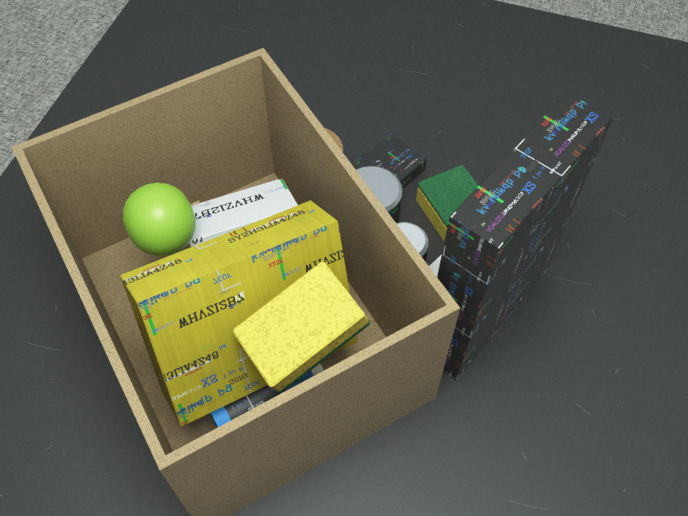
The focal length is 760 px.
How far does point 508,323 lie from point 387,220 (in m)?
0.273

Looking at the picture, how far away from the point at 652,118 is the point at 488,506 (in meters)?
0.639

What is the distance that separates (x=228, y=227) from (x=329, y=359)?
201 millimetres

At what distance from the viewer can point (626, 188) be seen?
1.056m

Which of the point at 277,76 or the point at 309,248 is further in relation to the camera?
the point at 277,76

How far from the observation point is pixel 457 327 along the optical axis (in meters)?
0.807

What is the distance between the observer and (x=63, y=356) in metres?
0.918

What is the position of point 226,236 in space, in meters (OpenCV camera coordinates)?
(-0.121, -0.023, 0.784)

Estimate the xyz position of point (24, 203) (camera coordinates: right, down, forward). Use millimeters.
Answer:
(-437, -75, 1040)

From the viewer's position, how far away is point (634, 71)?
117.7 centimetres

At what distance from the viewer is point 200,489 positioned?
709 mm

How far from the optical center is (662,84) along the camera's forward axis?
1.162 meters

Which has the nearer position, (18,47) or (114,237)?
(114,237)

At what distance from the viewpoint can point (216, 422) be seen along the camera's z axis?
2.655 ft

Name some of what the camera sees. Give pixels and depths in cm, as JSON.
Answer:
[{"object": "sponge", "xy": [300, 328], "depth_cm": 73.6}]

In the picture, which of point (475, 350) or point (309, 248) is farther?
point (475, 350)

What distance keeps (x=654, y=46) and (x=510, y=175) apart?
66.5cm

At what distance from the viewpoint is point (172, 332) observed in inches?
28.92
